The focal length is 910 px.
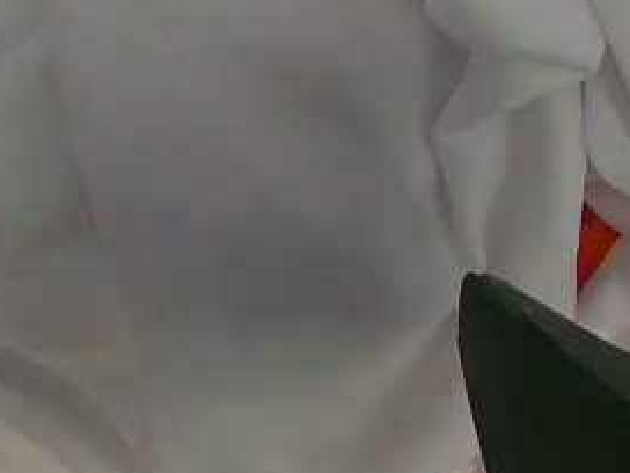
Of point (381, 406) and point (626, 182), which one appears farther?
point (381, 406)

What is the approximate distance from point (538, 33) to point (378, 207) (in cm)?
4.4

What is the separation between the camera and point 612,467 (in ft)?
0.312

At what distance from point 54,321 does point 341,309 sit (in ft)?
0.187

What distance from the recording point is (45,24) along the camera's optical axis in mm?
147

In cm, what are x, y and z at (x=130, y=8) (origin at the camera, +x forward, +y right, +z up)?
(13.9, -2.9, 3.6)

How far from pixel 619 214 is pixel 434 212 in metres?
0.046

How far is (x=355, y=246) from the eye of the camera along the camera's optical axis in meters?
0.164

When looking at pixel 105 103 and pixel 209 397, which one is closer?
pixel 105 103

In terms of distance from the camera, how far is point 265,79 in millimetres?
147

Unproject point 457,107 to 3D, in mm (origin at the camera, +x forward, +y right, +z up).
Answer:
(149, 23, 21)

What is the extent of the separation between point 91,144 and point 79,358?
51 mm

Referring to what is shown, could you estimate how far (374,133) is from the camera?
15.3 cm

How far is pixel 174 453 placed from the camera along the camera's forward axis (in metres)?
0.180

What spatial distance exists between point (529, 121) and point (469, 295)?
3.0cm

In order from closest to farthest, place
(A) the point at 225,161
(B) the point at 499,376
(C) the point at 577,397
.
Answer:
1. (C) the point at 577,397
2. (B) the point at 499,376
3. (A) the point at 225,161

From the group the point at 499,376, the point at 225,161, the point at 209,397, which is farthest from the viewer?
the point at 209,397

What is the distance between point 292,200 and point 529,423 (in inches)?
2.29

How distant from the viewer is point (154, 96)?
147 millimetres

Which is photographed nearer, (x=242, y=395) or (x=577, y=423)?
(x=577, y=423)

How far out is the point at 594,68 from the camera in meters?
0.135

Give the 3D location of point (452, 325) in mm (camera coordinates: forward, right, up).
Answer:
(174, 25, -16)

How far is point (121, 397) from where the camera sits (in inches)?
7.25
